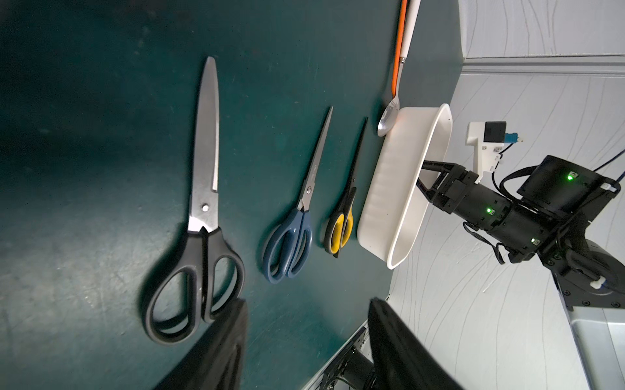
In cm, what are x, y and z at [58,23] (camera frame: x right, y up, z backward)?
(-9.1, 5.6, -7.9)

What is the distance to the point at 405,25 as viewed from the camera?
0.875ft

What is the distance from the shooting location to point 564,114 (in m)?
0.524

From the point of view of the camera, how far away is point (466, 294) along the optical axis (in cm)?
62.2

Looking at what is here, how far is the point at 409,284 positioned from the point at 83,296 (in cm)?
78.2

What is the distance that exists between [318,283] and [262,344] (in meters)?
0.096

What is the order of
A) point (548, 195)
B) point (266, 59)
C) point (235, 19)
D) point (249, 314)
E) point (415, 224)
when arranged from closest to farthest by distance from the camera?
point (235, 19), point (266, 59), point (249, 314), point (548, 195), point (415, 224)

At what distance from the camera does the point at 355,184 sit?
0.300 m

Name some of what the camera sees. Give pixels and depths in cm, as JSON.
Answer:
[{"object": "white box", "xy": [388, 189], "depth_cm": 31.6}]

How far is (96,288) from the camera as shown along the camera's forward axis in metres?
0.111

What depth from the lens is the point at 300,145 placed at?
0.640 feet

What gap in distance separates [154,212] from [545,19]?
740 mm

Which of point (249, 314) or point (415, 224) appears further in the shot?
point (415, 224)

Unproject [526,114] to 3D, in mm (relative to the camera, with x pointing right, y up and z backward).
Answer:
(561, 182, -563)

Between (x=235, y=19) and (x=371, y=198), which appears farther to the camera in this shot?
(x=371, y=198)

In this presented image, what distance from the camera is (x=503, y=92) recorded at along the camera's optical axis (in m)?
0.591

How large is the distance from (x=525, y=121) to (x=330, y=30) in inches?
26.07

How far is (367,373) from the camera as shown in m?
0.491
